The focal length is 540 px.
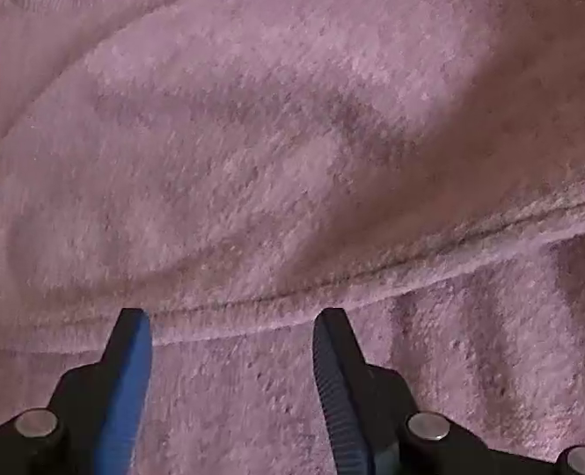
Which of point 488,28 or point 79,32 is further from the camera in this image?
point 79,32

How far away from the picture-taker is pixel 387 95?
0.170 meters

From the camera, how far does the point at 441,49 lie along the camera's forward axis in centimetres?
16.3

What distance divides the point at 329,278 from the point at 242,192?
4.6cm

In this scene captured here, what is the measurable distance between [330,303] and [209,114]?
0.083 m

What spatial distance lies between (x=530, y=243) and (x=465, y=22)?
0.244 ft

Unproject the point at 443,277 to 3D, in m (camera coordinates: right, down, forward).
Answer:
(0.045, 0.012, 0.154)

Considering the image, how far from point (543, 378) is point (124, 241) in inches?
6.40

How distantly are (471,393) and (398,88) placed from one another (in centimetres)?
10.0

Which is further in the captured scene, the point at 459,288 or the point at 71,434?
the point at 459,288

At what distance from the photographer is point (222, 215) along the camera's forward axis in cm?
19.5

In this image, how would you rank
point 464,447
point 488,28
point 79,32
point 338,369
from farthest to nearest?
point 79,32 → point 488,28 → point 338,369 → point 464,447

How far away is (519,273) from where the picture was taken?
157 millimetres

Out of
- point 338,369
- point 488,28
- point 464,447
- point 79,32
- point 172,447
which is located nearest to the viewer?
point 464,447

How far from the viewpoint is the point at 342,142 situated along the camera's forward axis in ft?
0.583

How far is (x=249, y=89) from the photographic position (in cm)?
18.9

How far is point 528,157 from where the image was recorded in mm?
140

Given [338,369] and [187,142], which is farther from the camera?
[187,142]

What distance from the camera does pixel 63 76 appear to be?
227 mm

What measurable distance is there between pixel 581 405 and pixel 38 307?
0.221 meters

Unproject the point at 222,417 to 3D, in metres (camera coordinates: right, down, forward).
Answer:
(-0.025, 0.067, 0.191)

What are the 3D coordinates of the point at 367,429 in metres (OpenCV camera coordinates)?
(0.012, 0.031, 0.083)

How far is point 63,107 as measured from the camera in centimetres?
22.6
